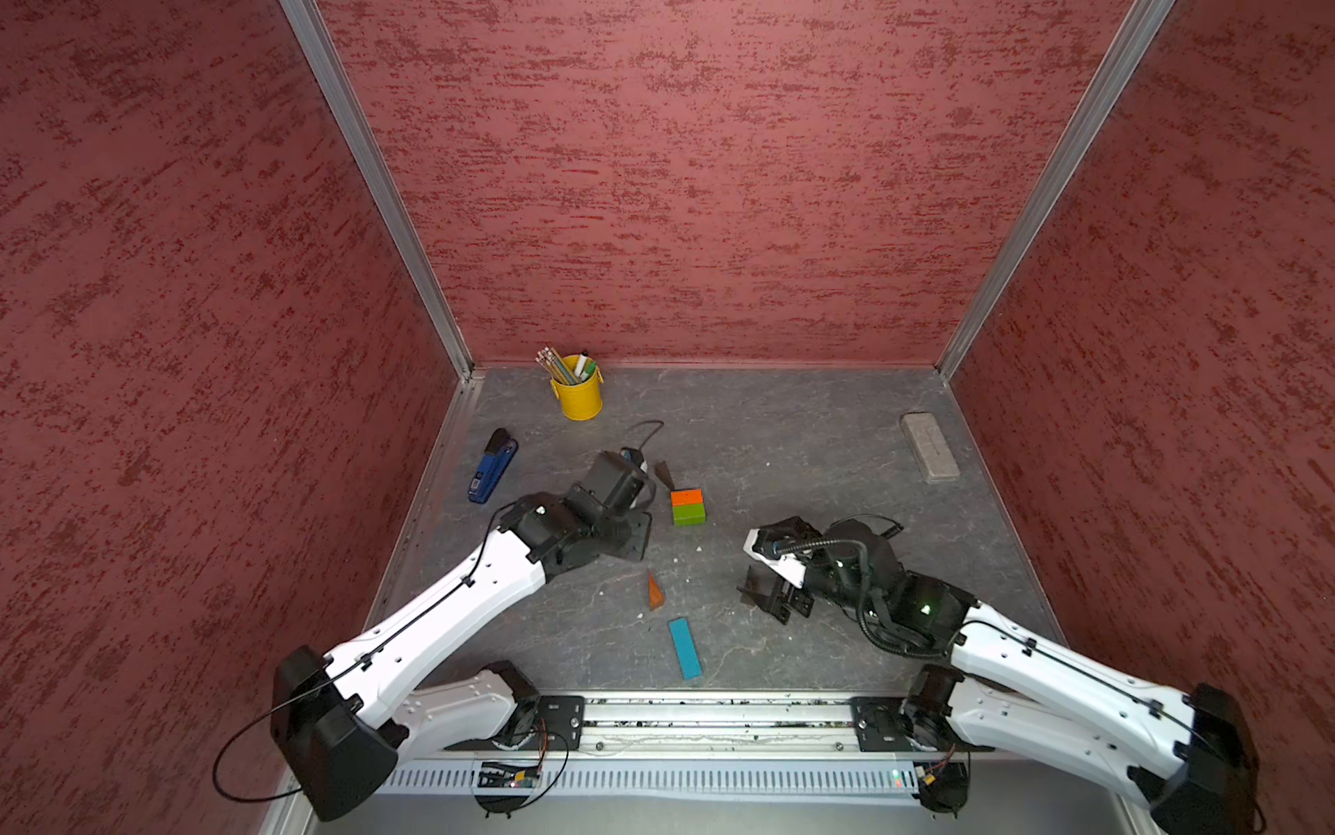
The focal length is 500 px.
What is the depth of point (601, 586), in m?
0.891
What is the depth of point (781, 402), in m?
1.169
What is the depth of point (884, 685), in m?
0.798
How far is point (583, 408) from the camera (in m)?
1.120
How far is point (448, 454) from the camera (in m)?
1.114
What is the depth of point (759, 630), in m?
0.847
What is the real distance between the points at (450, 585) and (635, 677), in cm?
45.1
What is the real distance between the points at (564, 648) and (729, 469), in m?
0.453
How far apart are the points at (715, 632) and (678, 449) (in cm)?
38.0
